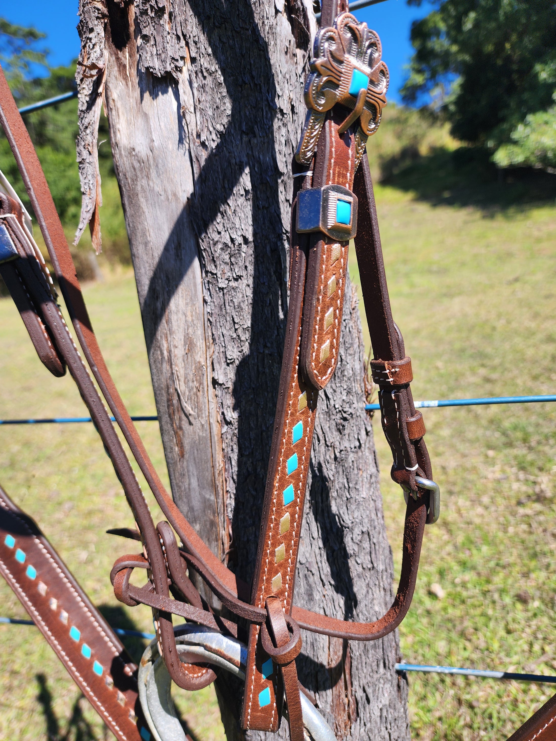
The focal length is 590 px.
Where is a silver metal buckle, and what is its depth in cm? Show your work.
Position in the image: (433, 498)
Endpoints: (426, 479), (436, 521)
Size in pixels = sqrt((436 - 426)^2 + (521 - 479)^2) = 43 px
Real size: about 3.1 cm
Depth = focal length * real size / size in pixels = 590 * 3.1 / 43 = 42.5 cm
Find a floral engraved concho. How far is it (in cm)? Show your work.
Position in the image: (345, 82)
Endpoints: (307, 164), (356, 20)
Size in pixels = sqrt((356 - 307)^2 + (164 - 20)^2) = 152 px
Real size: about 8.8 cm
Depth = focal length * real size / size in pixels = 590 * 8.8 / 152 = 34.2 cm
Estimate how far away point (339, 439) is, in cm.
47.4
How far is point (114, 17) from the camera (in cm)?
38.5
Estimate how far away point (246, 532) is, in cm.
47.4
